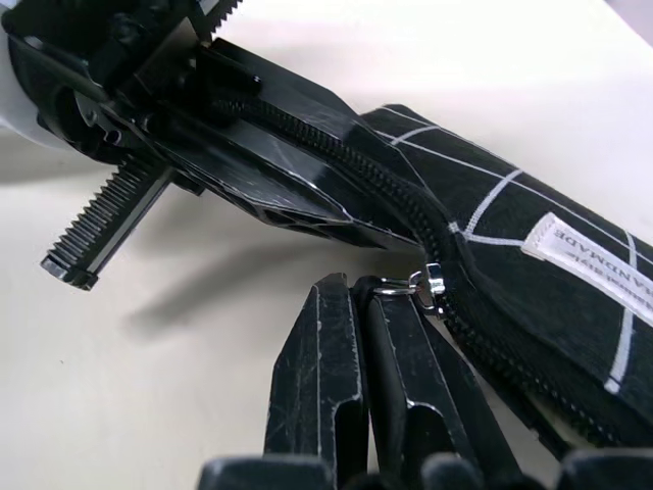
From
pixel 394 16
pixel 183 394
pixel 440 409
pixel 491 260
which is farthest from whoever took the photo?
pixel 394 16

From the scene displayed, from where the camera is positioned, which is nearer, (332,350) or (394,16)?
(332,350)

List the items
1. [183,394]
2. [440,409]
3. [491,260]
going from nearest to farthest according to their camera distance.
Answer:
[440,409]
[491,260]
[183,394]

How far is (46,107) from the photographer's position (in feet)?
0.33

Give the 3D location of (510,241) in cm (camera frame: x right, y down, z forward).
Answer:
(4.3, -0.1, 9.1)

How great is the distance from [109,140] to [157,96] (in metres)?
0.03

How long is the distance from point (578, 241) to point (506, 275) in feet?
0.08

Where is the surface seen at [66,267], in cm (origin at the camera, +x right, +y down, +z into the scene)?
(-7.0, 0.6, 11.0)

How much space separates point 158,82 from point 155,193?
0.107ft

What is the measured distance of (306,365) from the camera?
0.06 meters

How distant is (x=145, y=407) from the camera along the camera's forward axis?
129 millimetres

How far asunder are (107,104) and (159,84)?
0.044 ft

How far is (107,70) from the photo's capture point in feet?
0.29

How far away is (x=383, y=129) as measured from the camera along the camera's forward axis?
0.11 meters

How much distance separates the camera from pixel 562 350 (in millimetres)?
73

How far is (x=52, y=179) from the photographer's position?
172mm

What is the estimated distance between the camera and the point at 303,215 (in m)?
0.09

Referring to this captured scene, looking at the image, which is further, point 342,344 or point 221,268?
point 221,268

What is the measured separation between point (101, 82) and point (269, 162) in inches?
1.58

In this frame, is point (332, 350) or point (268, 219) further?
point (268, 219)

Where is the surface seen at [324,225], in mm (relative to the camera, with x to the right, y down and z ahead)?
(1, -5, 92)

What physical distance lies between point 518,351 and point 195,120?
9.1cm

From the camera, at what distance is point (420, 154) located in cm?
10.5
